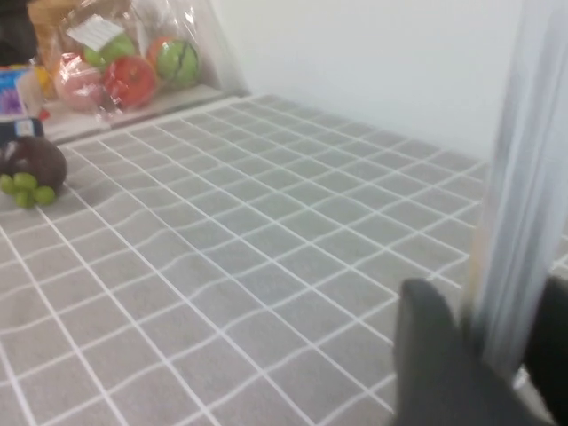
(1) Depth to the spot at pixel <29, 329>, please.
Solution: 394 mm
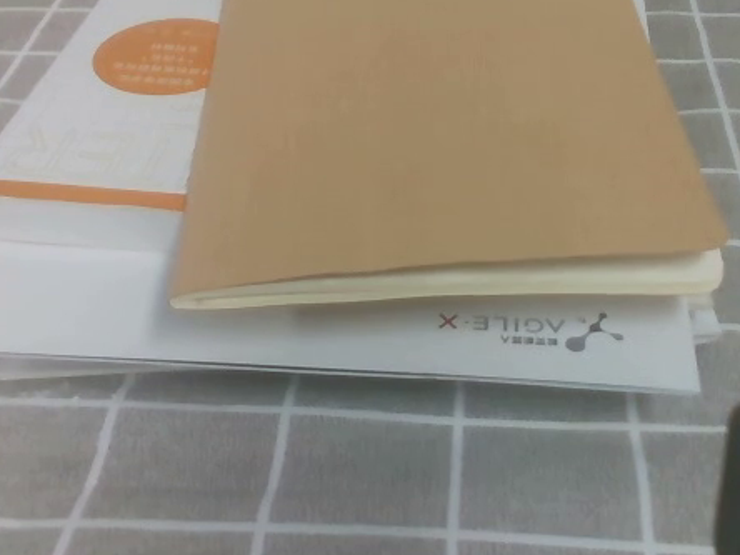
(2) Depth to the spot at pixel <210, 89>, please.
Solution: 320 mm
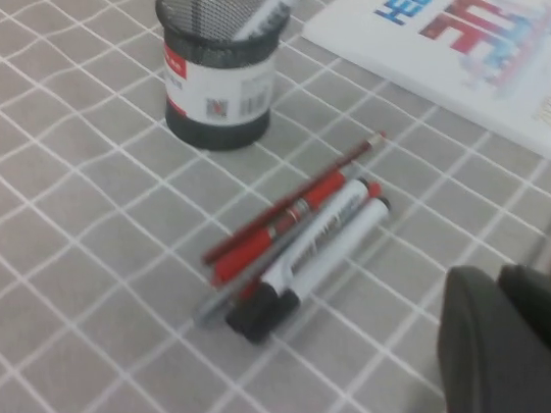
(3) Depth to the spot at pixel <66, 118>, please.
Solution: 481 mm
